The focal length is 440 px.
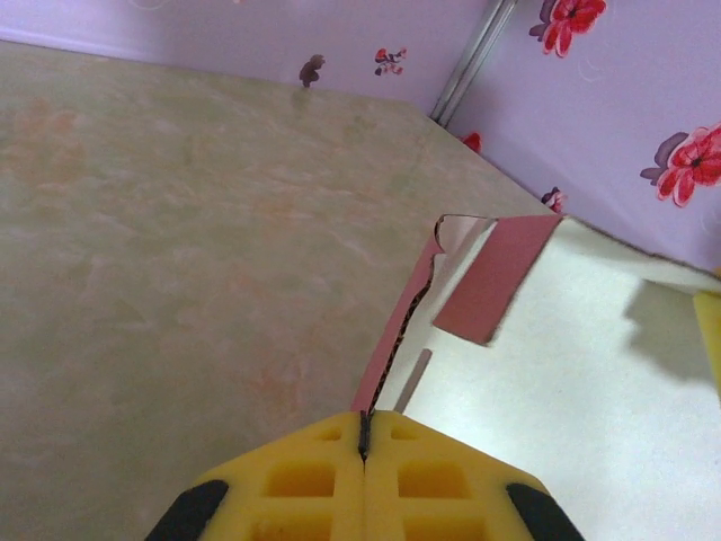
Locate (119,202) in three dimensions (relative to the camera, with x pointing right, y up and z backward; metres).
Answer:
(-0.140, 0.040, -0.257)

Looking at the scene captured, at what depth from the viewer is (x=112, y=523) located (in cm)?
14.1

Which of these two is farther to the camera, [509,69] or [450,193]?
[509,69]

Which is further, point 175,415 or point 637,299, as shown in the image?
point 175,415

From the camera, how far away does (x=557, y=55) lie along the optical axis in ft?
2.181

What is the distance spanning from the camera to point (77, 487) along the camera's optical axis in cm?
14.5

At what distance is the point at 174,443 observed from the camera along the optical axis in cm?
16.8

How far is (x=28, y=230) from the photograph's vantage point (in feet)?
0.702

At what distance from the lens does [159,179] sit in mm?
289

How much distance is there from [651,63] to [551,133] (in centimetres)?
15.1

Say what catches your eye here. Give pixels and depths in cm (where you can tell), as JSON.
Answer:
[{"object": "pink-backed wall", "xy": [394, 339]}, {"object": "white floor panel", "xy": [563, 384], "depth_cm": 15.0}]

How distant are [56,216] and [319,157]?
23.8cm

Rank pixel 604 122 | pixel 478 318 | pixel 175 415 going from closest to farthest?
pixel 478 318 → pixel 175 415 → pixel 604 122

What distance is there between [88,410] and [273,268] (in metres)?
0.128

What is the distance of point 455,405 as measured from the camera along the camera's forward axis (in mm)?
139

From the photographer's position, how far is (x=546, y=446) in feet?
0.497

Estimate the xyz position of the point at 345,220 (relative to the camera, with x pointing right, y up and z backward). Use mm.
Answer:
(-12, 39, -351)

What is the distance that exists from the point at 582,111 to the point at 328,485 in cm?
73.2
